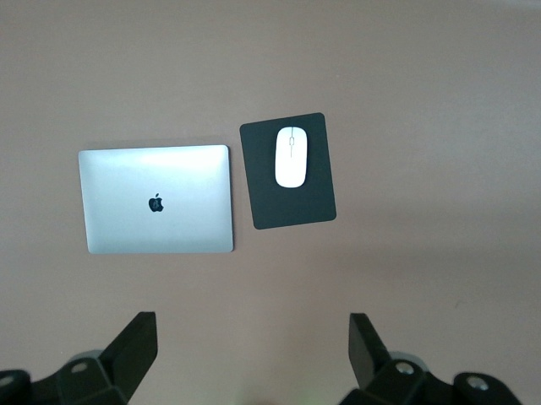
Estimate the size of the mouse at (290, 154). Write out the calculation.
Actual span ≈ 11.3 cm
Endpoints: (289, 187), (292, 127)
Span in the image = √((292 − 289)² + (187 − 127)²) = 60 px
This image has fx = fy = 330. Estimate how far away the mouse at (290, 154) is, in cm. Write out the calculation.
Depth = focal length × actual span / span in the image = 330 × 11.3 / 60 = 62.2 cm
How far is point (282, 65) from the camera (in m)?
0.612
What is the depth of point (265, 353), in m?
0.682
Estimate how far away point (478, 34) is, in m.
0.588
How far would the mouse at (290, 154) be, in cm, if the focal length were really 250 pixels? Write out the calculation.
Depth = focal length × actual span / span in the image = 250 × 11.3 / 60 = 47.1 cm
